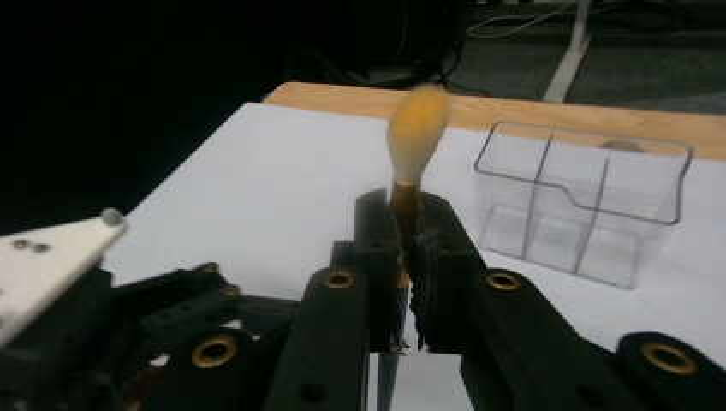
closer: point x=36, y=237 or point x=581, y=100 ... point x=36, y=237
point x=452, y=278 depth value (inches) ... 3.0
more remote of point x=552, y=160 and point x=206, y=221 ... point x=206, y=221
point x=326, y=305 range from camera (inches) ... 2.5
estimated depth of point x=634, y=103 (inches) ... 51.4
